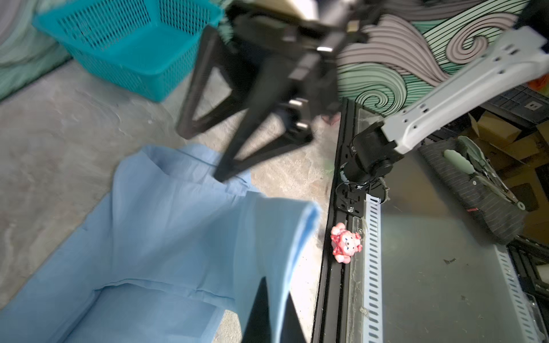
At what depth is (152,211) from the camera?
332mm

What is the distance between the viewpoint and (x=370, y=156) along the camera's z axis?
37.6 cm

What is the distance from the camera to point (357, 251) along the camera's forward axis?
40.2cm

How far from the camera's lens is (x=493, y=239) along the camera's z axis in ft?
1.686

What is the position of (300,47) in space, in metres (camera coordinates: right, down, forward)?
(0.017, -0.065, 0.105)

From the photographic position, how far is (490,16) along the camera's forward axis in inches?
17.23

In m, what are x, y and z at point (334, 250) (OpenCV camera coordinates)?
(0.122, 0.133, 0.366)

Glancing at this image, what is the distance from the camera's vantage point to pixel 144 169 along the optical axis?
34.8 centimetres

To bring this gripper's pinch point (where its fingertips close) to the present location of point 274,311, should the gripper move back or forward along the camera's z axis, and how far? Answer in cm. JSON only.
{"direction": "back", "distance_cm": 2.4}

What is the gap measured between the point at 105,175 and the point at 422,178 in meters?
0.789

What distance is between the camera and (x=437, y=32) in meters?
0.482

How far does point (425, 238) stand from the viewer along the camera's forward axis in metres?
0.464

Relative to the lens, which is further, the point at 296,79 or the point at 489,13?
the point at 489,13

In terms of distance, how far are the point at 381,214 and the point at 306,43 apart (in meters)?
0.466

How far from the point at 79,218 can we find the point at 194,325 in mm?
253

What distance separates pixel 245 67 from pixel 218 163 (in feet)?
0.300

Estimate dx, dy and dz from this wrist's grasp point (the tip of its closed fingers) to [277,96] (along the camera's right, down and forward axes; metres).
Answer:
(0.005, -0.091, 0.009)

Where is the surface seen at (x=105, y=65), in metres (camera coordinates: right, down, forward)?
(-0.338, -0.212, 0.394)

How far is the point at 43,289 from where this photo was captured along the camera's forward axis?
26.3cm

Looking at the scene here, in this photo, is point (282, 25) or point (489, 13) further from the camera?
point (489, 13)

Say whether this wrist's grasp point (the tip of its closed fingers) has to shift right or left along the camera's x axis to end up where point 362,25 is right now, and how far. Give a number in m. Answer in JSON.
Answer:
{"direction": "right", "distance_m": 0.070}

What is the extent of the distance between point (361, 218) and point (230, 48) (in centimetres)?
42.4

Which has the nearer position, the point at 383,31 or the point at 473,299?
the point at 473,299

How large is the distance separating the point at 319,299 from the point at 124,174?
15.67 inches

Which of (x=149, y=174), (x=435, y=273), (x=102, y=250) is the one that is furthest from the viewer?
(x=435, y=273)

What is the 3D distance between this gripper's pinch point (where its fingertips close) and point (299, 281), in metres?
0.297

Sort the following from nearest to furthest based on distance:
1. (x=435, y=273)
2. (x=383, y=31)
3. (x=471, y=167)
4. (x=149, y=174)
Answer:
(x=149, y=174) < (x=435, y=273) < (x=383, y=31) < (x=471, y=167)
